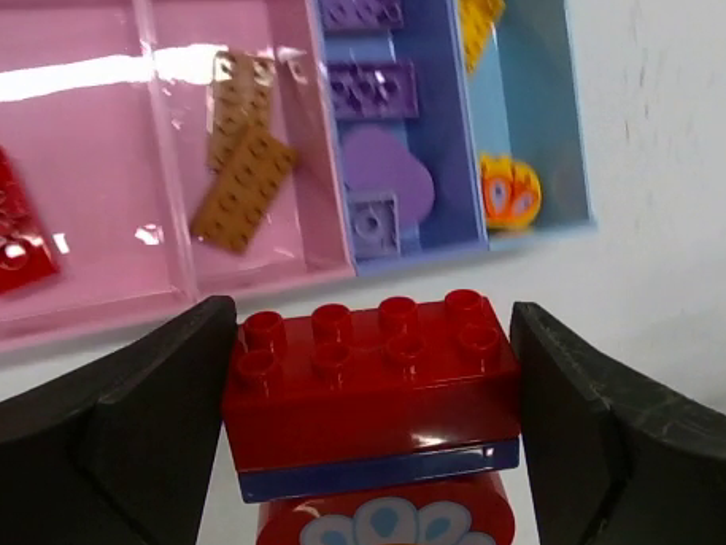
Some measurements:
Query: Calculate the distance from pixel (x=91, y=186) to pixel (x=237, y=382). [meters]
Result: I'd say 0.224 m.
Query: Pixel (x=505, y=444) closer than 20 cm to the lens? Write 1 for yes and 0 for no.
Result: 1
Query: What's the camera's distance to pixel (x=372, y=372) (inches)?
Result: About 5.3 in from the camera.
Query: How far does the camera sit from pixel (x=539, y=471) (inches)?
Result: 4.6 in.
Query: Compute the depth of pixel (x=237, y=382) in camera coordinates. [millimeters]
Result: Approximately 136 mm.
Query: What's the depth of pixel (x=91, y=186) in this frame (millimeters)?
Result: About 319 mm.
